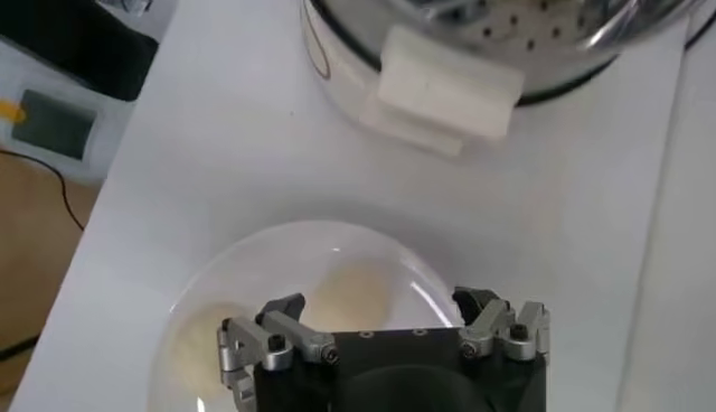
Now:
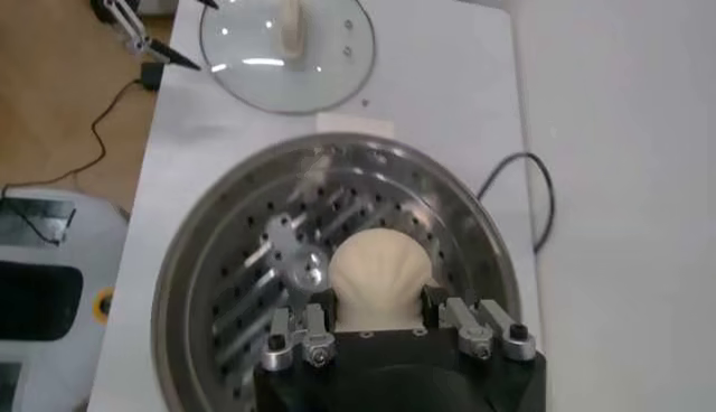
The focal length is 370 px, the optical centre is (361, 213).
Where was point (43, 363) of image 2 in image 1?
[113, 120]
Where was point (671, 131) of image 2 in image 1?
out of view
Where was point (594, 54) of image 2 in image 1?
out of view
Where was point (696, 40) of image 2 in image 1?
out of view
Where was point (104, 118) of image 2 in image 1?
out of view
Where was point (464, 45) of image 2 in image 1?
out of view
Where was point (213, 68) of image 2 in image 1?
out of view
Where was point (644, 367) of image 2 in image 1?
out of view
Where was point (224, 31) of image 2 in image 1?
out of view
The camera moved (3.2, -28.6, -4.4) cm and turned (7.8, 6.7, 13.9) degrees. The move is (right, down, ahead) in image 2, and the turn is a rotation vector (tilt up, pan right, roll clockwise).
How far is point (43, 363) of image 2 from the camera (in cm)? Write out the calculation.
Match in image 1: (113, 120)
Lens distortion: small
With the camera's turn undone = (113, 120) rotated by (-7.8, -6.7, -13.9) degrees = (39, 237)
Parallax in y = 237 - 363 = -126 px
Pixels from centre = 237 - 213 = 24 px
Depth = (focal length * move down - pixels from centre * move ahead) / parallax = (370 * (-28.6) - 24 * (-4.4)) / (-126) = (-10582 - (-105.6)) / (-126) = -10476.4 / (-126) = 83.1 cm
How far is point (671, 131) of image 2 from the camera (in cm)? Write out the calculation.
Match in image 1: out of view, so can't triangulate
Depth ~ 36.9 cm
